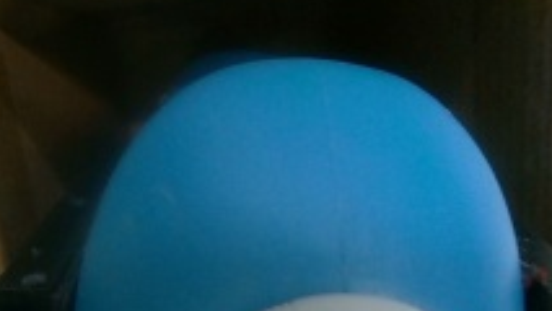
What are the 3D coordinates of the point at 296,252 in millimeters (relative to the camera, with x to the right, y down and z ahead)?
(2, 12, 68)

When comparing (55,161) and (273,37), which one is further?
(273,37)

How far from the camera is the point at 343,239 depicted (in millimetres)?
69

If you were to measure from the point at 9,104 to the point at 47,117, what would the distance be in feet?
0.078

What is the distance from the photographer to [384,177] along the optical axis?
0.073 metres

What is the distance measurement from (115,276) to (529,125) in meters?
0.065

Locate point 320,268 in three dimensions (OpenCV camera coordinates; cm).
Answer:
(0.5, 1.4, 6.8)

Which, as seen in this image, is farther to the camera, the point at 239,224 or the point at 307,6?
the point at 307,6

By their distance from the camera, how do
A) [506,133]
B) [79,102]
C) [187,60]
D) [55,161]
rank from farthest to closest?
[187,60] → [79,102] → [55,161] → [506,133]

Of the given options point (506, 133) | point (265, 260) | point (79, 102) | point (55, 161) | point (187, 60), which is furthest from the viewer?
point (187, 60)

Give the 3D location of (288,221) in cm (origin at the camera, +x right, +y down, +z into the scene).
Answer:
(0.1, 0.8, 6.9)

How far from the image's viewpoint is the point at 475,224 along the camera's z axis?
7.6 centimetres

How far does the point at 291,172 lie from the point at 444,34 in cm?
7.1

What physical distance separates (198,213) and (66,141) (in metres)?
0.077

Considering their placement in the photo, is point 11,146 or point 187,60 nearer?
point 11,146

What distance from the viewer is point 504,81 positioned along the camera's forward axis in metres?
0.092

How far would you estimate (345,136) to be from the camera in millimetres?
74

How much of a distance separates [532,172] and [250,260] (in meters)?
0.041

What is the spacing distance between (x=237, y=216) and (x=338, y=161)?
15 mm

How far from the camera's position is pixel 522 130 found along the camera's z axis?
82 millimetres

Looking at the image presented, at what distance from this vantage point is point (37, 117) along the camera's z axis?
0.400 ft

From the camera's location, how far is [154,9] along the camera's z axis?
215 millimetres

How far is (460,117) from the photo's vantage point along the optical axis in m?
0.122
